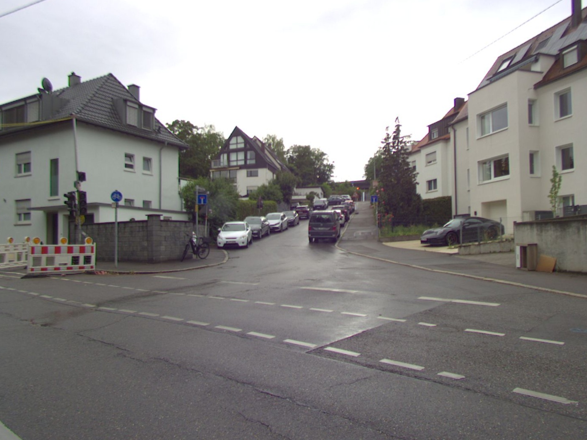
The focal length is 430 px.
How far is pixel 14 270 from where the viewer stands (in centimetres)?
1769

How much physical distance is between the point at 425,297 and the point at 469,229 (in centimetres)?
1046

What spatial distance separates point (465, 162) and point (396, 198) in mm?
6000

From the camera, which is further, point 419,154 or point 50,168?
point 419,154

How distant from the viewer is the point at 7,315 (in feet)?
26.4

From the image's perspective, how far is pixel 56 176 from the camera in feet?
86.3

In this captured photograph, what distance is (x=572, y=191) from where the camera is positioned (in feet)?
75.4

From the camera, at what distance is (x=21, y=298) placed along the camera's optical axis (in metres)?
10.0

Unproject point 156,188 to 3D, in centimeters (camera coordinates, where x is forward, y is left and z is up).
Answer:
(2957, 947, 212)

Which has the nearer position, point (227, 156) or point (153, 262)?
point (153, 262)

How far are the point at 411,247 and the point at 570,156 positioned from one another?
45.4 feet

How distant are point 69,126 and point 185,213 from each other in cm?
981

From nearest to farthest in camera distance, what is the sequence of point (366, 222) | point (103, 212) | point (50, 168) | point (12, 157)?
point (103, 212), point (50, 168), point (12, 157), point (366, 222)

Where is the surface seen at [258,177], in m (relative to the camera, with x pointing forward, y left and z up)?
(68.68, 5.54, 6.71)

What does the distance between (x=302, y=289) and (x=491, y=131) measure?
886 inches

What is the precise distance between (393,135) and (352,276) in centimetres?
2202

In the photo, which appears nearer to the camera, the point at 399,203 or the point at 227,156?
the point at 399,203

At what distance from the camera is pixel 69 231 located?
23.8m

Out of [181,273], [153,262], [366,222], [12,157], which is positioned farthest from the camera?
[366,222]

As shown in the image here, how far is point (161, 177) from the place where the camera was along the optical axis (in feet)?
98.6

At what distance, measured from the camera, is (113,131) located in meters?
26.2

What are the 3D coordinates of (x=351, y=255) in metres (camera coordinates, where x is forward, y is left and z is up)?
(20.88, -2.86, -1.69)

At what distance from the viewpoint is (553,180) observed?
2152 centimetres
